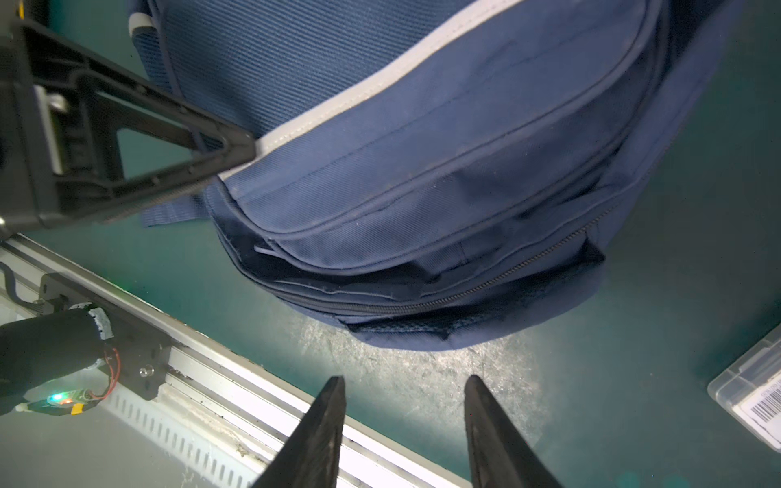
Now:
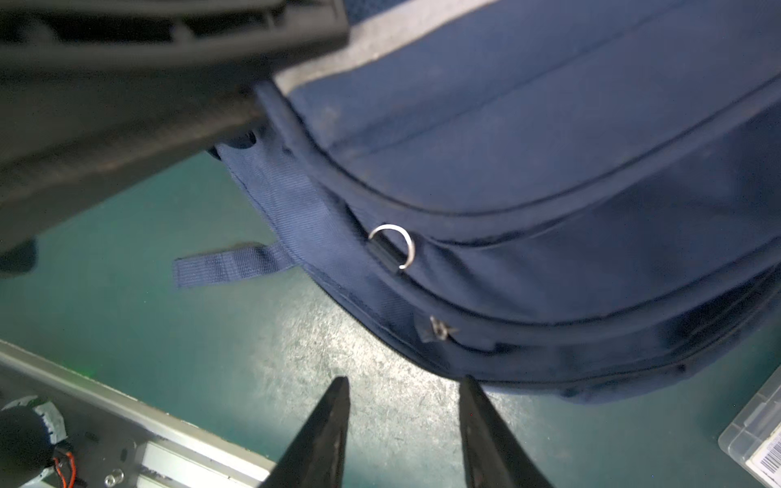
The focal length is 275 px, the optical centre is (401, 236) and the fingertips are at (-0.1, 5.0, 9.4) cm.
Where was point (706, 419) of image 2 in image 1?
[696, 364]
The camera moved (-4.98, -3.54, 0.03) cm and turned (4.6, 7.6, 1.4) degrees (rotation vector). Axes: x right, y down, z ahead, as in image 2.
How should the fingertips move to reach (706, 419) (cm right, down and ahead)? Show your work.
Match in image 1: (696, 364)
Lens distortion: small
With the camera's turn undone = (696, 364) rotated by (-4.6, -7.6, -1.4) degrees = (639, 368)
Parallax in x = 639 − 706 = -67 px
Pixels from centre = 639 − 401 = 238 px
Depth = (focal length × move right − pixels from centre × move ahead) / parallax = (275 × (-4.98) − 238 × 0.03) / (-67) = (-1369.5 − 7.14) / (-67) = -1376.64 / (-67) = 20.5 cm
Right of the camera ≈ 22.8 cm
Down from the camera ≈ 12.9 cm
Offset = (right, down, depth) − fingertips = (22.8, 12.9, 20.5) − (-0.1, 5.0, 9.4) = (22.9, 7.9, 11.1) cm
Between the fingers? no
